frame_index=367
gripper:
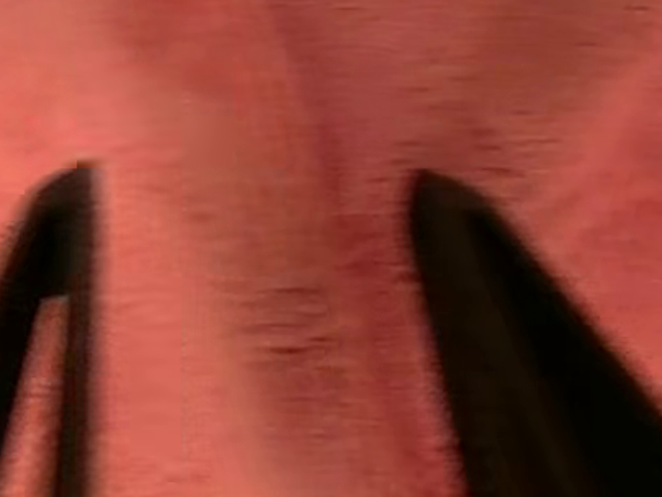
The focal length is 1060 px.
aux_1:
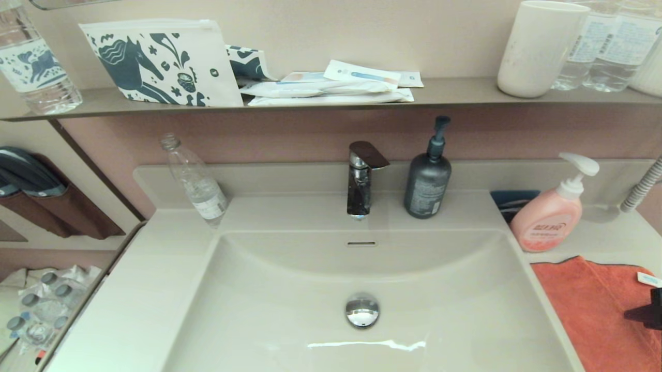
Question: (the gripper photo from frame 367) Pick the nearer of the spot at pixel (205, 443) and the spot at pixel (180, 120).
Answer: The spot at pixel (180, 120).

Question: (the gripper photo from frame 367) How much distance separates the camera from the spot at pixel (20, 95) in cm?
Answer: 14.1 cm.

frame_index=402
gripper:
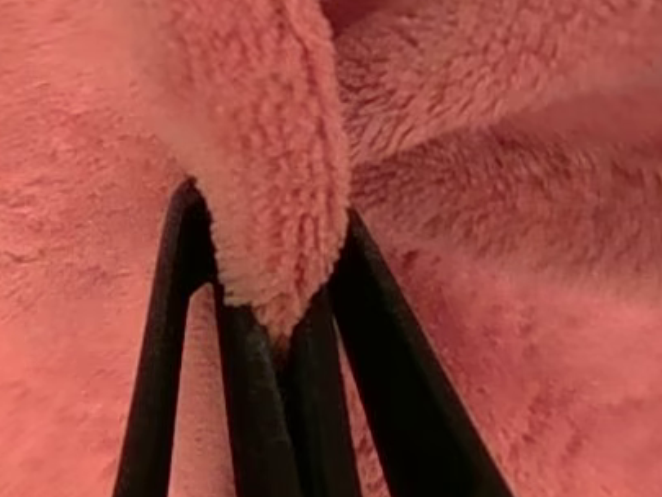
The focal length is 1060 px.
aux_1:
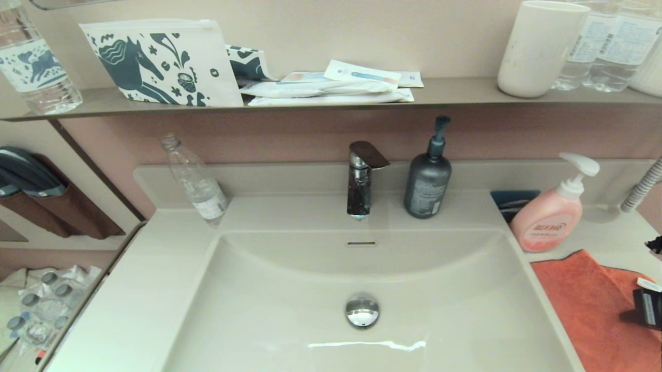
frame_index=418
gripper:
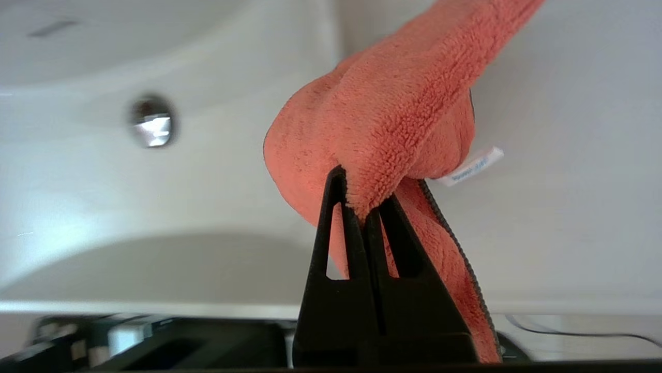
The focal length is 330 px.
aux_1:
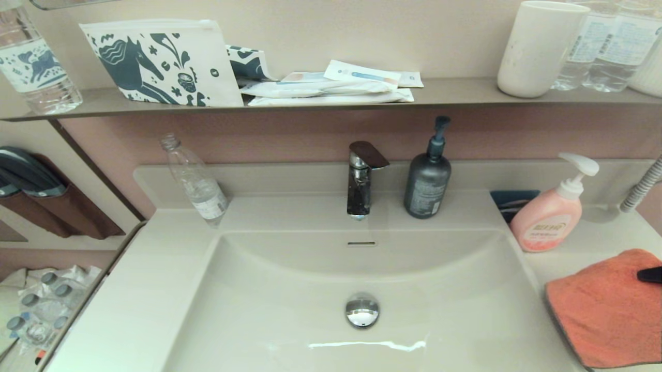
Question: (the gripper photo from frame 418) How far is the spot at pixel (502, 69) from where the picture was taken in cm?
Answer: 24.5 cm.

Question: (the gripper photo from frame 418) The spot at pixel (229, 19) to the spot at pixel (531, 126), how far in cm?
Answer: 27.3 cm.

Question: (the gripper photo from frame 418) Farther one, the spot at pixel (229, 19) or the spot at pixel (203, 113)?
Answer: The spot at pixel (203, 113).

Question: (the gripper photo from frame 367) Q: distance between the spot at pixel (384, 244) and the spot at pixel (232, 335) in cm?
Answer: 2.5 cm.

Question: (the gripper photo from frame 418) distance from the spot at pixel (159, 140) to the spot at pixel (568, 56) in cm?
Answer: 42.5 cm.

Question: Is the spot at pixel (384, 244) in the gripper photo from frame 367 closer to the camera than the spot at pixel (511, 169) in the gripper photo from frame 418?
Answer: Yes.

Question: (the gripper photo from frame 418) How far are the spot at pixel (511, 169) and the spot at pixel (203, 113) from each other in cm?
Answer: 33.2 cm.

